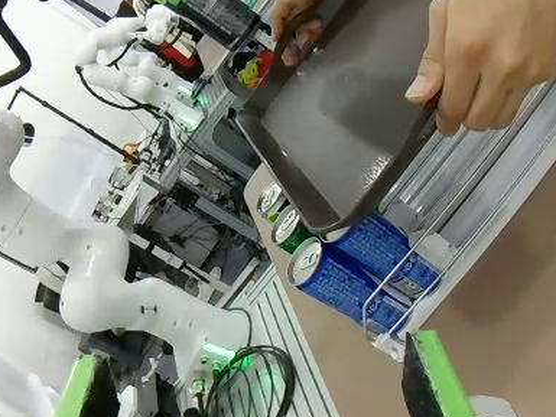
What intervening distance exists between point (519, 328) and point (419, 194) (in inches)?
9.66

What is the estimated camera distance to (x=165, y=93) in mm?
2761

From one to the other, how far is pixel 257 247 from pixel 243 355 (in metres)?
2.023

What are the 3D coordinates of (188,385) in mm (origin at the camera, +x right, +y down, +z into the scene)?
(-192, 380, 1071)

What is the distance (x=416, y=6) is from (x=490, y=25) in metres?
0.221

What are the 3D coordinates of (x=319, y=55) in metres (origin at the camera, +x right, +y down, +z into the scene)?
(0.054, -0.198, 0.658)

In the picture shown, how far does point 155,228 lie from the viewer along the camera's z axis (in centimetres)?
336.2

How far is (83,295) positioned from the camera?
0.901m

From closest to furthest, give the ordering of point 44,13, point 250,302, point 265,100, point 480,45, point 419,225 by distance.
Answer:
point 480,45 → point 419,225 → point 265,100 → point 250,302 → point 44,13

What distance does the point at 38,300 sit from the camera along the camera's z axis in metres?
3.646

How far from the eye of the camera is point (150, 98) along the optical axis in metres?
2.710

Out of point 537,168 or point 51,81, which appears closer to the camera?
point 537,168

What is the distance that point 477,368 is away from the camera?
0.436 meters

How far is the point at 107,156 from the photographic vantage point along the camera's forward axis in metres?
2.850

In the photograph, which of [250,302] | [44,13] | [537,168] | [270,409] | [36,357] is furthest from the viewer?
[44,13]

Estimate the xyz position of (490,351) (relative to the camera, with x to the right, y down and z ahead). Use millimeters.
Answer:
(191, 128, 435)

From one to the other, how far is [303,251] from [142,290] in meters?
0.560

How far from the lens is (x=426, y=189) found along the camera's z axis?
62.2 cm

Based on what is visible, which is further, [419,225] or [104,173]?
[104,173]

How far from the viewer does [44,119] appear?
2927mm

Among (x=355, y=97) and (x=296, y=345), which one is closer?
(x=355, y=97)

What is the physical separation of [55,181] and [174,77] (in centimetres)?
97.4

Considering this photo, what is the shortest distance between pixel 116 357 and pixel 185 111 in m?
1.951
